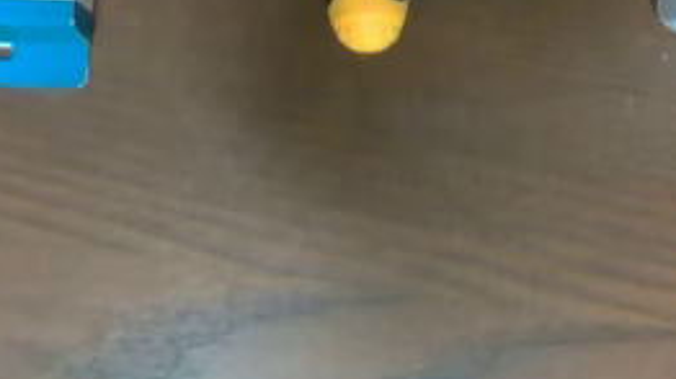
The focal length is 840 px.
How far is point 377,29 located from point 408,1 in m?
0.035

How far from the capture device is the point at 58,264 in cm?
29.5

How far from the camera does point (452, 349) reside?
0.294 m

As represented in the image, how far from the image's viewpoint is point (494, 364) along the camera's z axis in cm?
29.4

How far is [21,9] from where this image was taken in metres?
0.274

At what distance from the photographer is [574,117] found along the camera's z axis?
296 millimetres

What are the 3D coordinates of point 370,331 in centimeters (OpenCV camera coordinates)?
(1.2, 4.9, 29.4)

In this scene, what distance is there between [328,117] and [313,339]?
0.252ft

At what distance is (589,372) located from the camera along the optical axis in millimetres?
294

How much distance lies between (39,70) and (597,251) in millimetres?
202

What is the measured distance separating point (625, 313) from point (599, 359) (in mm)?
19

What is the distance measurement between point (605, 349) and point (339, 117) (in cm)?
12.6

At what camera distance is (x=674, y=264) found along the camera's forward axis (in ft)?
0.968

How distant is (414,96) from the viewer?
29.7 centimetres

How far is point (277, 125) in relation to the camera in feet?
0.972

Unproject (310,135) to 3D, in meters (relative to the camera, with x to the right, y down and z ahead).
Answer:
(-0.008, -0.019, 0.296)

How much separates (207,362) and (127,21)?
4.73 inches

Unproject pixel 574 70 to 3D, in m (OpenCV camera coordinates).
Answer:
(0.087, -0.043, 0.297)
